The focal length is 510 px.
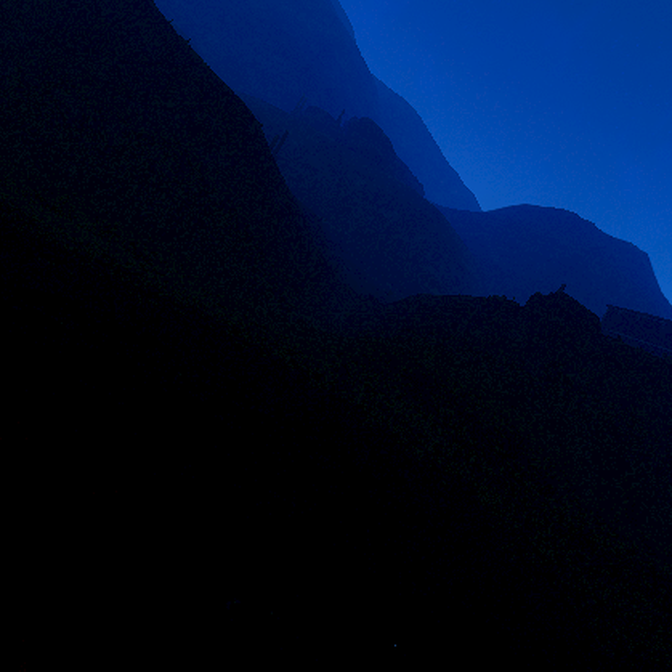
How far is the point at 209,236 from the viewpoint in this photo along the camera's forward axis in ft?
80.8

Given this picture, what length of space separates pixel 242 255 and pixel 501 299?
55.5ft

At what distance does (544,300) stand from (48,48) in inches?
1202

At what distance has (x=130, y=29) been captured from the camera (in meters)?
28.6

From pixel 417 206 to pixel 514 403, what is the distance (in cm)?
4565

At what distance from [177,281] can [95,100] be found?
1174 centimetres

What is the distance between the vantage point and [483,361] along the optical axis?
959 inches

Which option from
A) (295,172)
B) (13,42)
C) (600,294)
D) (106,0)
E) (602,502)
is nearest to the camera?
(602,502)

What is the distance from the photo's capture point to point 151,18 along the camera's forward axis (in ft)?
97.2

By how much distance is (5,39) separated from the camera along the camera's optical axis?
72.6 feet

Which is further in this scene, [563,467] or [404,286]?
[404,286]

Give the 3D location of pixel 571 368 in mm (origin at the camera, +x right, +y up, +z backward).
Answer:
(11379, -1498, -24643)

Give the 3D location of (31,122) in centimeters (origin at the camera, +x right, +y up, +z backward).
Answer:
(-1257, 885, -2116)

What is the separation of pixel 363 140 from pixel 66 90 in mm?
48998

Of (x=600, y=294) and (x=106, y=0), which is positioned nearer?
(x=106, y=0)

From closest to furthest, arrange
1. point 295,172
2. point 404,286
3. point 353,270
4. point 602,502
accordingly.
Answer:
point 602,502, point 353,270, point 404,286, point 295,172

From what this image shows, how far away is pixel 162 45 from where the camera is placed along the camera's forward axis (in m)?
29.0

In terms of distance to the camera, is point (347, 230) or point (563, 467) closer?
point (563, 467)

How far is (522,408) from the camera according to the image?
21685mm

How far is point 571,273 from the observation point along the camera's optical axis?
250ft

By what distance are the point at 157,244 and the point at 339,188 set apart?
131 ft

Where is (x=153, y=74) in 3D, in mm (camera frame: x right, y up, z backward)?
(-9490, 13644, -26502)

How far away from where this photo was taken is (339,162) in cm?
6099
